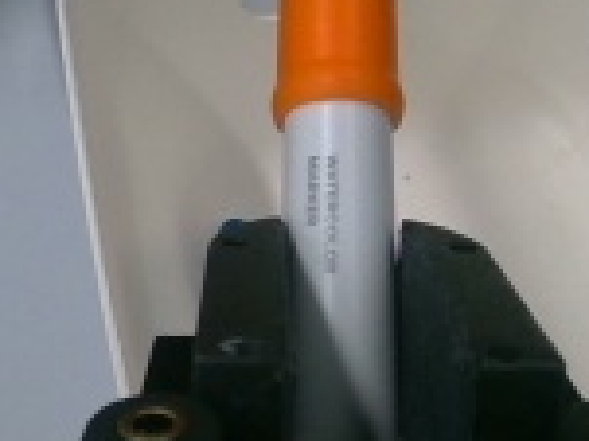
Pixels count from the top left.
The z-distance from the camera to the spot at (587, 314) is 30.2cm.
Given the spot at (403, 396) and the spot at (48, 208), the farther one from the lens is the spot at (48, 208).
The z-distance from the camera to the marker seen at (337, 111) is 10.6cm.
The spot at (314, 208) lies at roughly 10.1cm from the camera.
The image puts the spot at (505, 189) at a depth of 32.7cm.
